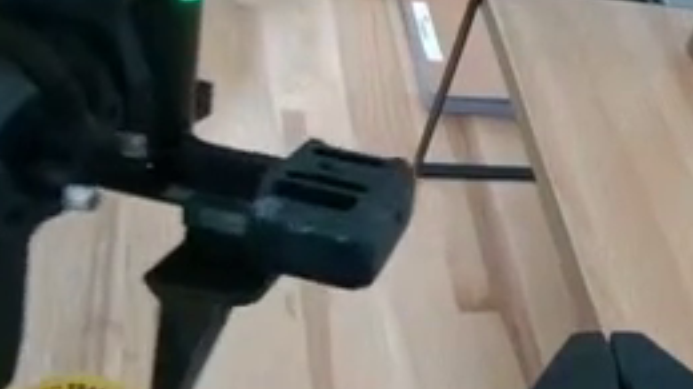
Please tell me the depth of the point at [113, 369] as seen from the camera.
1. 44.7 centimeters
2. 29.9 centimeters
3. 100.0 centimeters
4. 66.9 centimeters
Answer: 1. 44.7 centimeters
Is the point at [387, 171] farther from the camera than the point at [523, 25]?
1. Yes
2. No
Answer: 2. No
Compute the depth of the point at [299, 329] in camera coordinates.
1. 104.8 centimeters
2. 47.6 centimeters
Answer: 2. 47.6 centimeters
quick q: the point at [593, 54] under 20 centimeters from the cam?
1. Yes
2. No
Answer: 2. No
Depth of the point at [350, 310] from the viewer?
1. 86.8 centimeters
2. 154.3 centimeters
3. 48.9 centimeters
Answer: 3. 48.9 centimeters
